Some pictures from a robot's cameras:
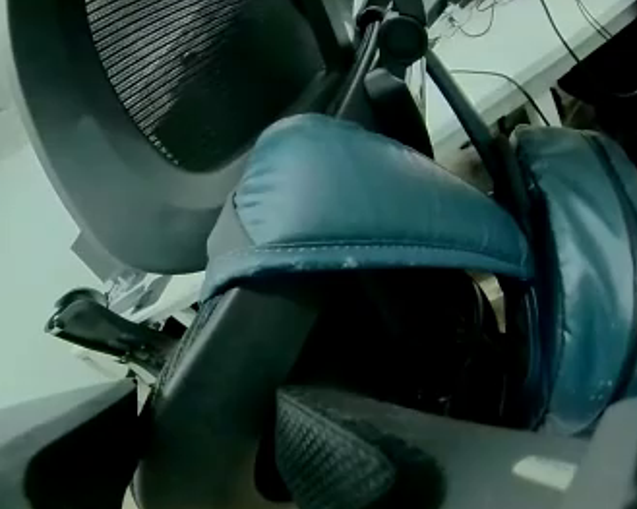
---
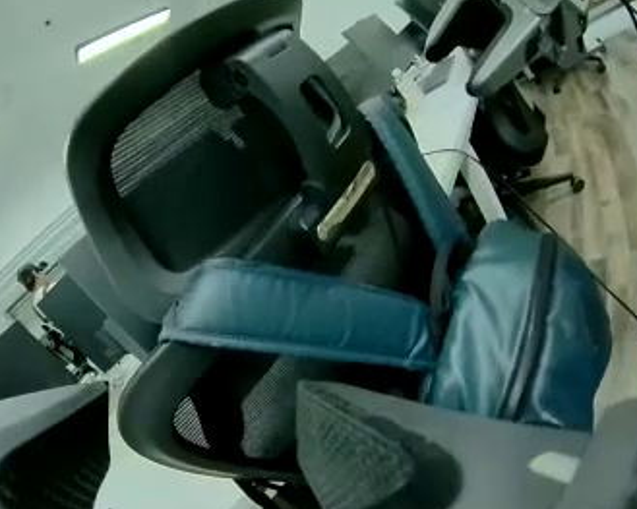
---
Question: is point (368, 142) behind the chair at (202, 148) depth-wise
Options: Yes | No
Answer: Yes

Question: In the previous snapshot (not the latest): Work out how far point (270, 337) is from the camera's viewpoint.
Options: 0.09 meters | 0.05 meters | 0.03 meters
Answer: 0.09 meters

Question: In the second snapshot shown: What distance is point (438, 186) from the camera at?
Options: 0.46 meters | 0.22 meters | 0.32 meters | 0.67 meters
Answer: 0.32 meters

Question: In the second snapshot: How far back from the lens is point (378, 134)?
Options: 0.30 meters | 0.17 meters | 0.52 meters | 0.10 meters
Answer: 0.30 meters

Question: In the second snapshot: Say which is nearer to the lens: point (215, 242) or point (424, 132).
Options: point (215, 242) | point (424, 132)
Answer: point (215, 242)

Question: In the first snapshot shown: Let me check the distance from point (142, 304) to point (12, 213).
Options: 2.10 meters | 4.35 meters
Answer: 2.10 meters

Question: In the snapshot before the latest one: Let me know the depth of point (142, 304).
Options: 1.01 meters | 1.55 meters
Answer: 1.01 meters

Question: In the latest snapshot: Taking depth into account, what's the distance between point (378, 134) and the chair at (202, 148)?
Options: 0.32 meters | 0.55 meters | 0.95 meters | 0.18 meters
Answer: 0.18 meters

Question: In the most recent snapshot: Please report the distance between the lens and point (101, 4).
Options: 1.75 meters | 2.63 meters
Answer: 1.75 meters

